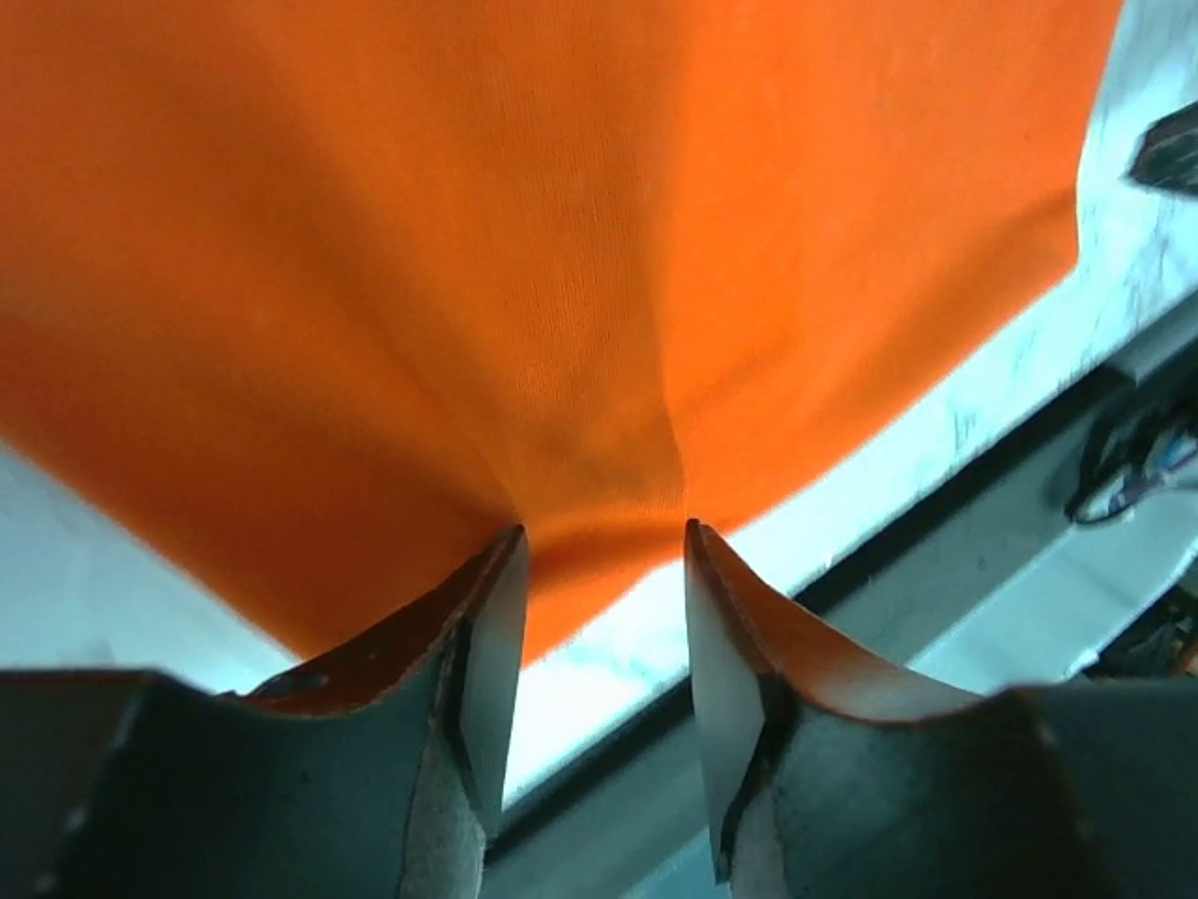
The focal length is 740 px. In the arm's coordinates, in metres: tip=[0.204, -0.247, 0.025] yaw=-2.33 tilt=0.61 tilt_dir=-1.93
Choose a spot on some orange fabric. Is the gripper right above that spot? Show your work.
Orange fabric: at (377, 281)
Where the gripper would land: (574, 514)
Offset right in the picture ~ -0.030 m
Offset up in the picture ~ 0.060 m
Picture right, in the arm's axes = (cos(yaw), sin(yaw)) = (cos(-2.33), sin(-2.33)) = (-0.688, -0.725)
Picture up, in the arm's axes = (-sin(yaw), cos(yaw)) = (0.725, -0.688)
Move = offset right * picture right + offset up * picture up = -0.030 * (-0.688, -0.725) + 0.060 * (0.725, -0.688) = (0.064, -0.020) m
New position = tip + move = (0.204, -0.247) + (0.064, -0.020) = (0.268, -0.267) m
Distance to move = sqrt(0.064**2 + (-0.020)**2) = 0.067 m
Lined up (within 0.02 m)? 0.067 >= 0.02, so no
